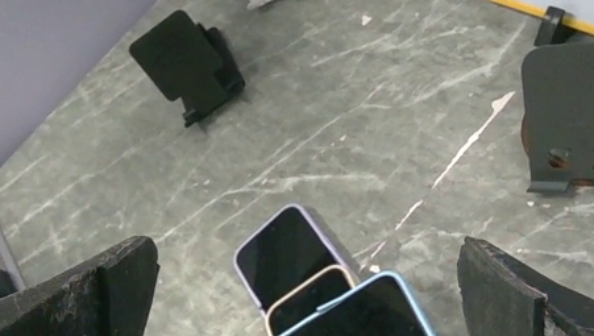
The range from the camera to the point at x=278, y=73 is 59 cm.
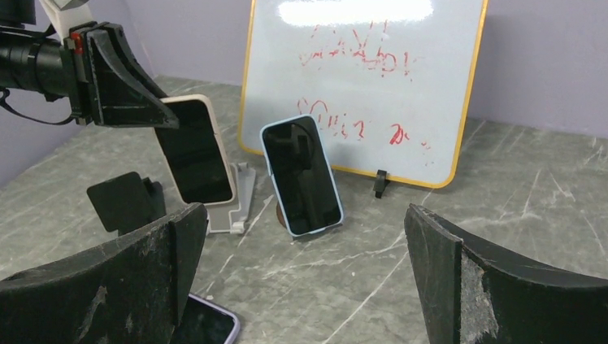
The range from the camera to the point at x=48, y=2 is 32 cm.
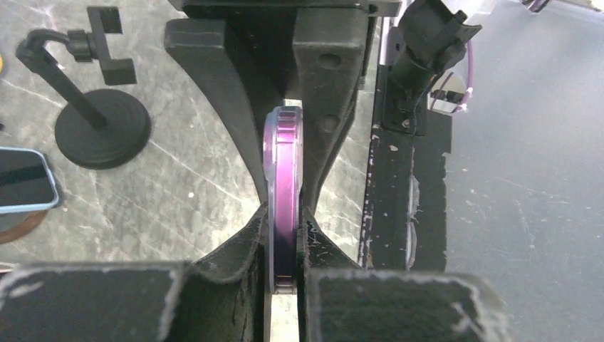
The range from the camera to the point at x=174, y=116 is 42 cm.
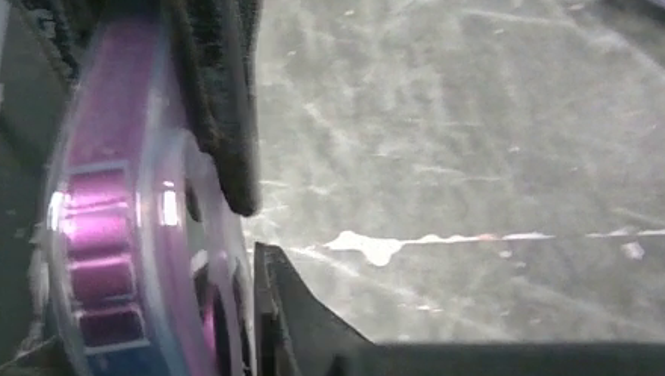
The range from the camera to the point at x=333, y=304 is 35 cm.
